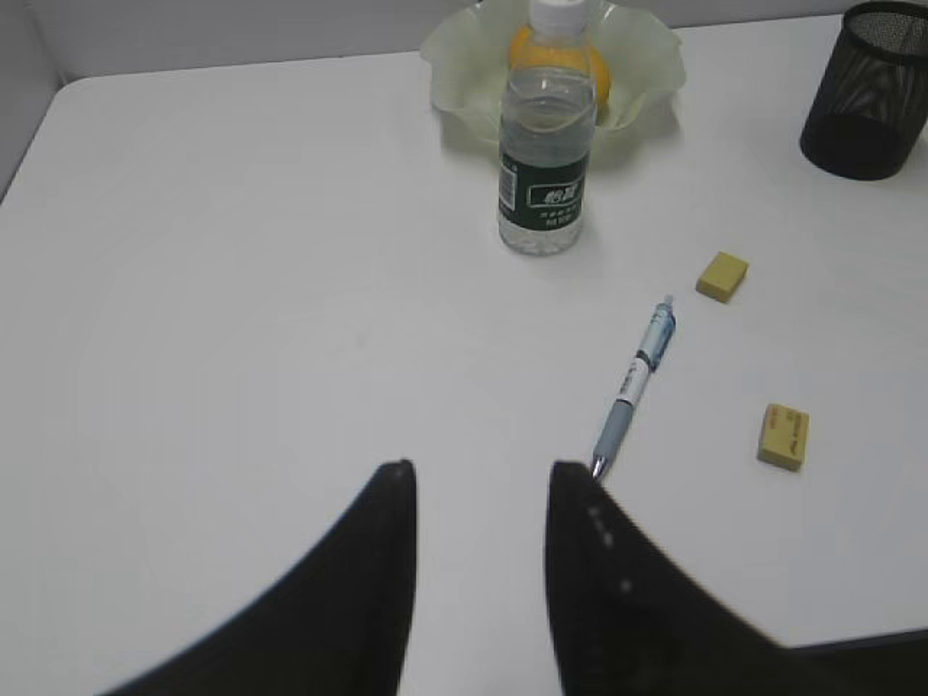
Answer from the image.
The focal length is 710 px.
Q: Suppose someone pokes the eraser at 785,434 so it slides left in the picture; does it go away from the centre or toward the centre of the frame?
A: toward the centre
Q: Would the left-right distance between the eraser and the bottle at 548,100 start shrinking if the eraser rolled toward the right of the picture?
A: no
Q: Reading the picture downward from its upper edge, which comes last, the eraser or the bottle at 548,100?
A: the eraser
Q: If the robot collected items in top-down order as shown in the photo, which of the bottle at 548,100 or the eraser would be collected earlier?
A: the bottle
